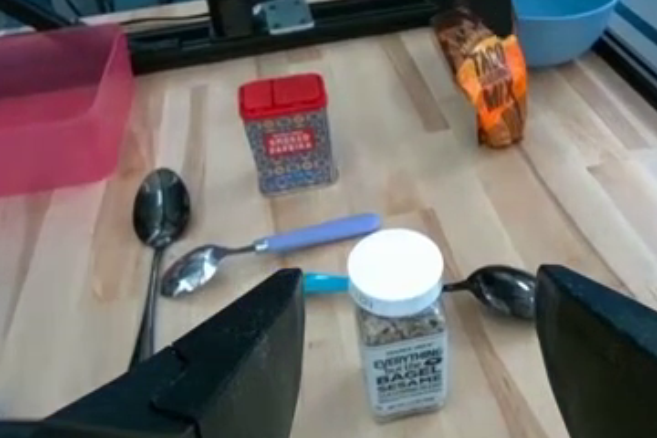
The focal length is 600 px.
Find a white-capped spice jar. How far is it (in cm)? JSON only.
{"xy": [398, 323], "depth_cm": 27.6}
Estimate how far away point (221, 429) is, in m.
0.065
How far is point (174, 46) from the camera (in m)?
0.659
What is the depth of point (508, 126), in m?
0.502
